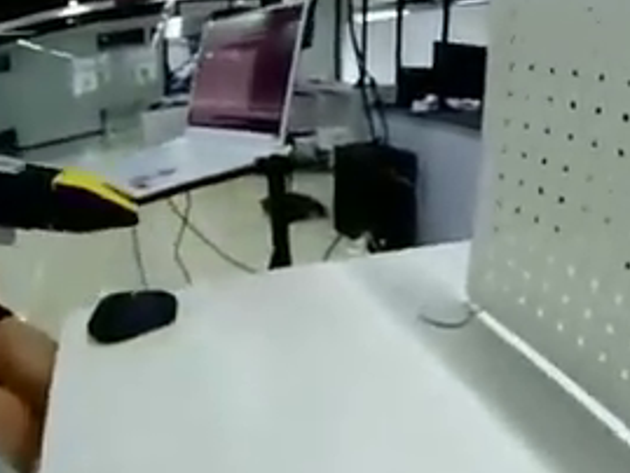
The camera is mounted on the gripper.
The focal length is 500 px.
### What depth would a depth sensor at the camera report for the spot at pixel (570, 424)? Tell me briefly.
The camera is 32.3 centimeters from the spot at pixel (570, 424).

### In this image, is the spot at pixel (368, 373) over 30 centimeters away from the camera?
Yes.

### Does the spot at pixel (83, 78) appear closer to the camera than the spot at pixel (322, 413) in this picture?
No.

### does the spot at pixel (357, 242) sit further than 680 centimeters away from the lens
No.

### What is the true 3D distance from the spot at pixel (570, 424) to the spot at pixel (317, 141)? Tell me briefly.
That's roughly 447.5 centimeters.

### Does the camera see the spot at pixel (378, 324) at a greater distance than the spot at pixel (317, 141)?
No.

